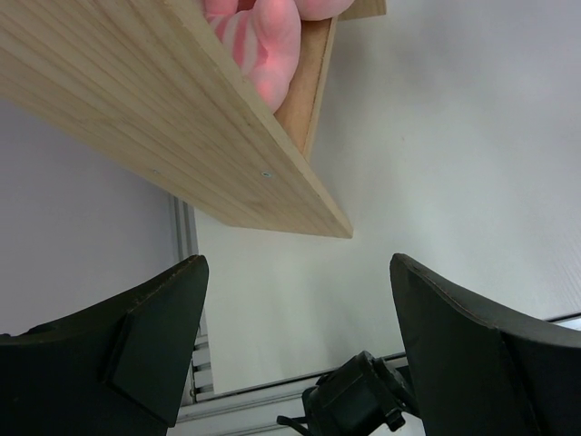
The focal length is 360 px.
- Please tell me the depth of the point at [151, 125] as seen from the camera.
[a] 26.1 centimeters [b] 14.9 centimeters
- a
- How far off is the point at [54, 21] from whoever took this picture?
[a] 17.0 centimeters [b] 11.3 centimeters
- a
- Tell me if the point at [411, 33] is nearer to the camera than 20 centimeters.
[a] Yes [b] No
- b
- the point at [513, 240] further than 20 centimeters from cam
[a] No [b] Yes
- b
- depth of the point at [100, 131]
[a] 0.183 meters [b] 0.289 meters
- b
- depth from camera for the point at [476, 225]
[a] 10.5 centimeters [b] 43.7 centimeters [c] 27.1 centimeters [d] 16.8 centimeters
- b
